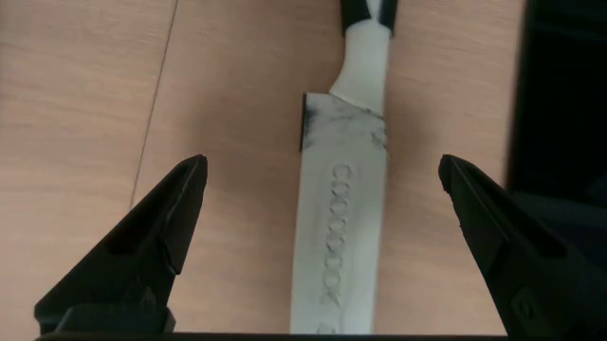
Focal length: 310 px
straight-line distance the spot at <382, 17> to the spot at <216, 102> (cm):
10.7
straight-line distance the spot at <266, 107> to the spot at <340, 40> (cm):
6.0
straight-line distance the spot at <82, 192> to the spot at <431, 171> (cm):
20.8
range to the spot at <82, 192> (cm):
17.6
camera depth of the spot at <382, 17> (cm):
17.6
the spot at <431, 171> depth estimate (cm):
19.4
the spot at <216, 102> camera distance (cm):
18.1
